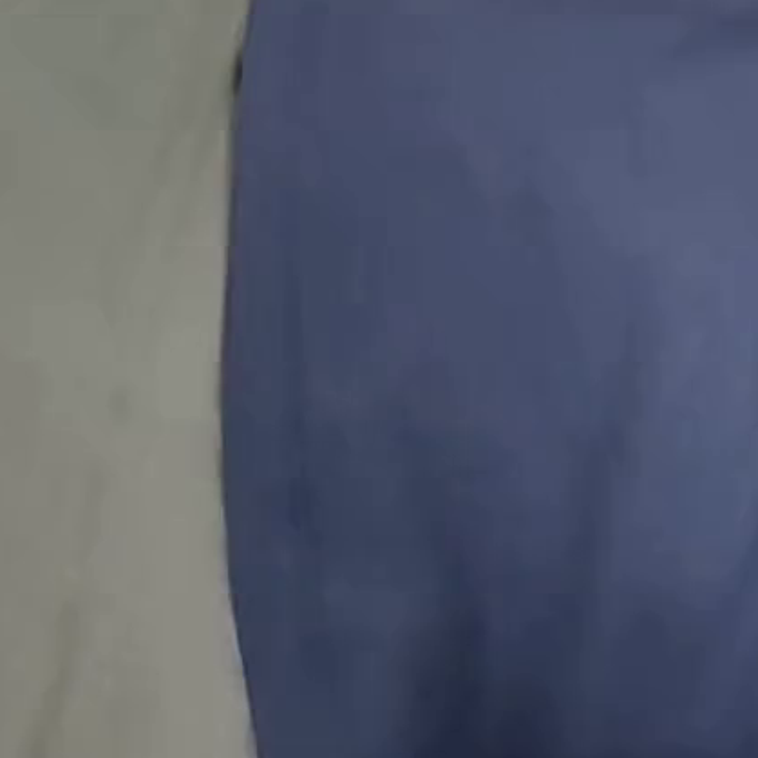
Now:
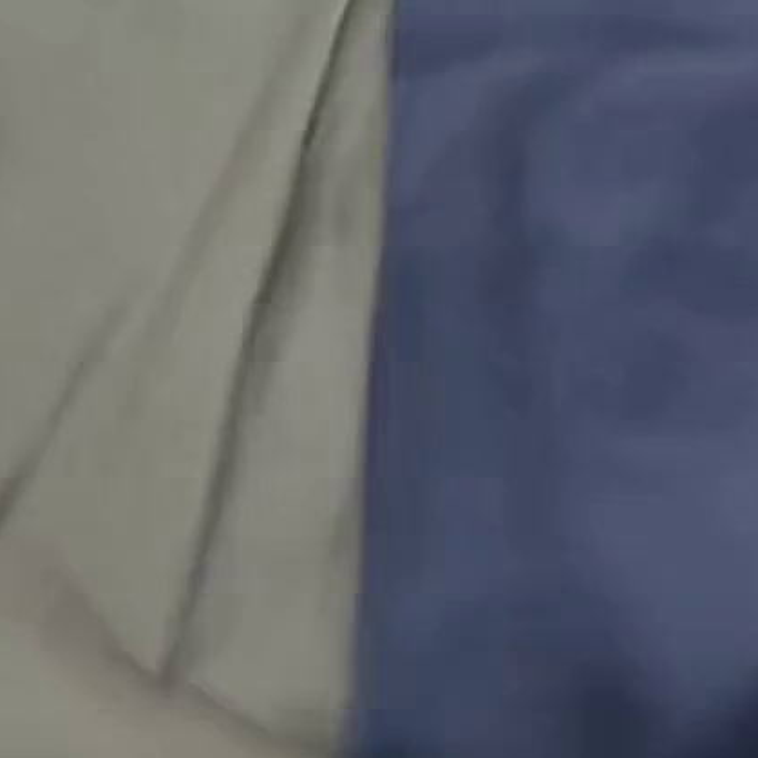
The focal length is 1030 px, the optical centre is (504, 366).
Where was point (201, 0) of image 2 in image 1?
[121, 102]
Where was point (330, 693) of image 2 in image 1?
[200, 434]
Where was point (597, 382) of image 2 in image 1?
[339, 305]
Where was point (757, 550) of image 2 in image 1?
[419, 385]
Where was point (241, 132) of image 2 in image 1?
[149, 175]
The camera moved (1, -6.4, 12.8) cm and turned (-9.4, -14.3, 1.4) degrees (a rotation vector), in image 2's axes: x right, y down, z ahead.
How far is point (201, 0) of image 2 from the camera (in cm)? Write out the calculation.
Same point in image 1: (121, 102)
Lens distortion: too large to triangulate
Depth ≈ 18.2 cm
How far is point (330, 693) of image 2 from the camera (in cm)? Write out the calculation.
Same point in image 1: (200, 434)
Lens distortion: too large to triangulate
Depth ≈ 12.3 cm
